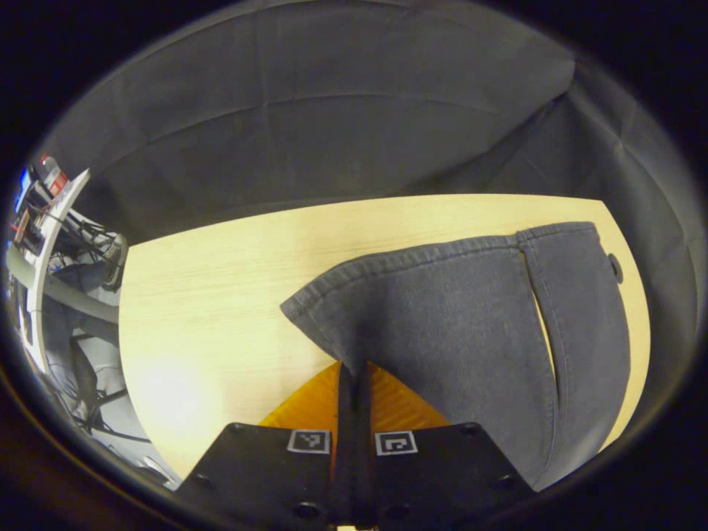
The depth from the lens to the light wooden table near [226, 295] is 167 mm.
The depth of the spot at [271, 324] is 158 mm.
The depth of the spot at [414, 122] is 521 mm.
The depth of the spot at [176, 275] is 173 mm.
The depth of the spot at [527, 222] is 199 mm.
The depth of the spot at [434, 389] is 137 mm.
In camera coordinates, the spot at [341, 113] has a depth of 472 mm.
